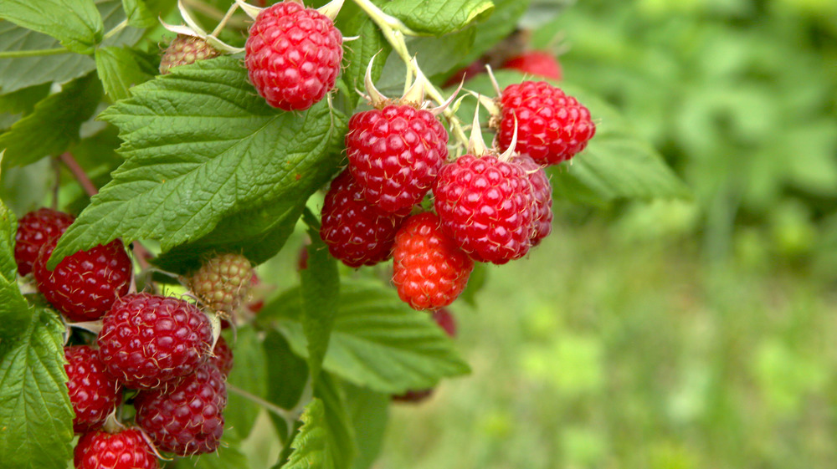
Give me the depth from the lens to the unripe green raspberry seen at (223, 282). 22.8 cm
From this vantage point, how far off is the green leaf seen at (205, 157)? 22.1 cm
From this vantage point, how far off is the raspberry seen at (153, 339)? 21.6 cm
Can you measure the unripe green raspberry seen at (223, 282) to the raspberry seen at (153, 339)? 1.9 cm
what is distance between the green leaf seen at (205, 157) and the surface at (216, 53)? 2.1 cm
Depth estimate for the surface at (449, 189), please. 21.9 cm
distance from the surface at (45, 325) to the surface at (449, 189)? 8.0 cm
